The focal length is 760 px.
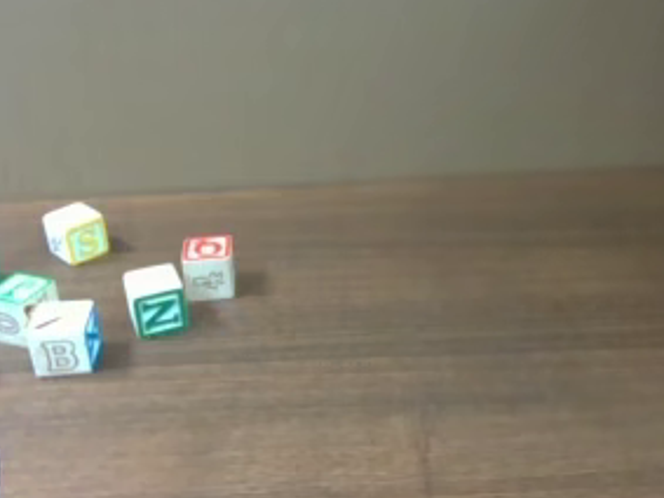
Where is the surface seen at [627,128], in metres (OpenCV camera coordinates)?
(0.251, -0.102, 0.628)

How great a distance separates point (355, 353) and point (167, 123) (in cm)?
27.5

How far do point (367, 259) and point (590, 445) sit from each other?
0.207 metres

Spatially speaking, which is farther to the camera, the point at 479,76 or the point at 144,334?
the point at 479,76

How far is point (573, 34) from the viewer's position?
585mm

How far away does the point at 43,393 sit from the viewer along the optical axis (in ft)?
1.361

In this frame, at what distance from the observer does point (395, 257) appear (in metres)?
0.525

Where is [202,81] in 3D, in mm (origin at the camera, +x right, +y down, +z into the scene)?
(-100, -131, 590)

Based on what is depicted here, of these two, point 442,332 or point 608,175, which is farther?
point 608,175

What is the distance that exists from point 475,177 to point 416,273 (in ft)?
0.534

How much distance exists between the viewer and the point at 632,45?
0.592m

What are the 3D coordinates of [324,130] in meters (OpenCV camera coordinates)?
(-0.005, -0.097, 0.616)

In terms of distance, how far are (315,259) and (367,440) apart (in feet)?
0.582

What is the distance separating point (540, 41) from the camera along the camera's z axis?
1.927 feet

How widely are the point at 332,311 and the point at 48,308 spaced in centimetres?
16.2

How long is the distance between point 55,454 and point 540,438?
0.231m

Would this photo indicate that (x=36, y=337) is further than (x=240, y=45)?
No

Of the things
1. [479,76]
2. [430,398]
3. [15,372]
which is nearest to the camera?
[430,398]

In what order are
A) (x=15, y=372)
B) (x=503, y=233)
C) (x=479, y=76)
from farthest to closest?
(x=479, y=76)
(x=503, y=233)
(x=15, y=372)

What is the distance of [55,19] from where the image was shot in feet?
1.842

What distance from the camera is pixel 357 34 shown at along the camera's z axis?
57.8 centimetres

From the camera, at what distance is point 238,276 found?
511 mm

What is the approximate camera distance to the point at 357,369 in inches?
16.55
